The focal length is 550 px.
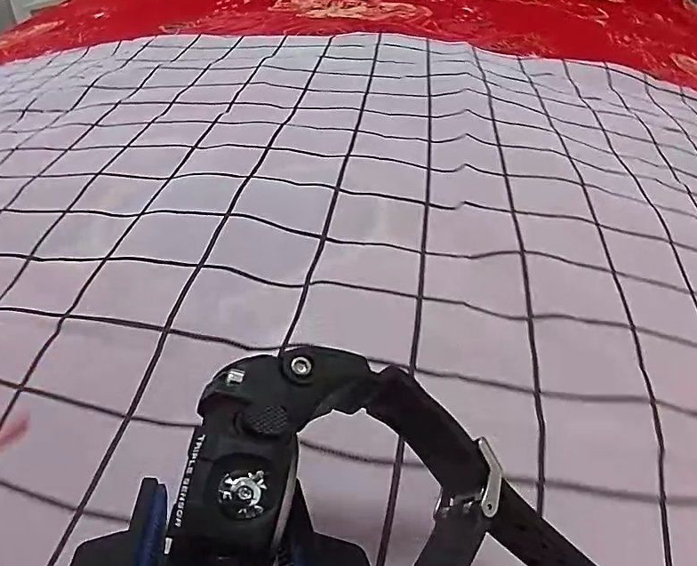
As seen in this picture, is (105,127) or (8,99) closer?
(105,127)

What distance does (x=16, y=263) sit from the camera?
0.234 metres

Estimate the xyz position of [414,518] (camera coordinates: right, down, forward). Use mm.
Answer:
(21, 66, 146)

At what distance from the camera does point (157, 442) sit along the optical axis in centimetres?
16.3

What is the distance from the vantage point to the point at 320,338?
0.201 meters

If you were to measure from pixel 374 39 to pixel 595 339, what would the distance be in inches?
15.86

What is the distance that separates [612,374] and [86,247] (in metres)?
0.238

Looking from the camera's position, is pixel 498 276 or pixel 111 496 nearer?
pixel 111 496

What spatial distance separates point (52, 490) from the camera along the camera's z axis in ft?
0.480

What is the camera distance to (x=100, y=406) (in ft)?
0.566

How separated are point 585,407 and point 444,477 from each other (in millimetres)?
85

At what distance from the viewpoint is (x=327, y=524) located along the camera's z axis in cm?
14.4

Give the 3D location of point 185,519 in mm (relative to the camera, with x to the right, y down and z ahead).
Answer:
(-27, 41, 86)

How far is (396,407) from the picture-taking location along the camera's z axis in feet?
0.391

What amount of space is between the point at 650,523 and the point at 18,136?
1.478 feet

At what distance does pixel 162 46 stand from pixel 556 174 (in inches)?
16.15

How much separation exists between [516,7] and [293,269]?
0.748 metres

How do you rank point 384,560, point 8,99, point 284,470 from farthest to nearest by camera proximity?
1. point 8,99
2. point 384,560
3. point 284,470

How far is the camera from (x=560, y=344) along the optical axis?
20.4 centimetres

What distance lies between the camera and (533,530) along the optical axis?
0.123 meters

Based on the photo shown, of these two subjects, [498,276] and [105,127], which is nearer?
[498,276]

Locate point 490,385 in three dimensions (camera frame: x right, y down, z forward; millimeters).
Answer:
(51, 34, 187)

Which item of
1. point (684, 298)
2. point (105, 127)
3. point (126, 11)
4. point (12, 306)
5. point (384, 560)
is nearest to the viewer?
point (384, 560)
